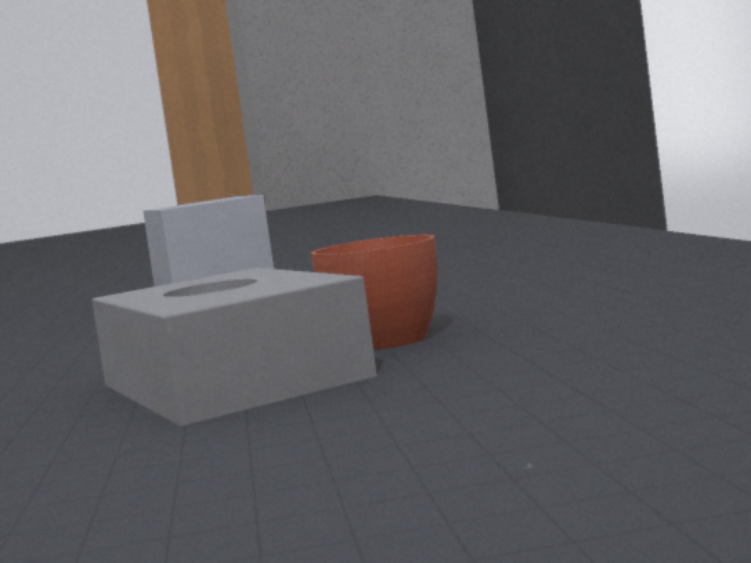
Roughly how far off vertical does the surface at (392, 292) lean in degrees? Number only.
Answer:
9
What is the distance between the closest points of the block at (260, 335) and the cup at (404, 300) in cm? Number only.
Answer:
0.9
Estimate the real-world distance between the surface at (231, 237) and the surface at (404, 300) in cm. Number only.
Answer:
20.3
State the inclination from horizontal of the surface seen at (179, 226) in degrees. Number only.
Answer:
90
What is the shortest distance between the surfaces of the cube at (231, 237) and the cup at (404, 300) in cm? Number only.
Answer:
15.6
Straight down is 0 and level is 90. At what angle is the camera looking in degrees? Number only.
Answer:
83
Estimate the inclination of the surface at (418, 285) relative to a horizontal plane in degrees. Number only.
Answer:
81
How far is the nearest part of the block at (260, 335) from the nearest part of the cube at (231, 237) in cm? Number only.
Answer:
14.5
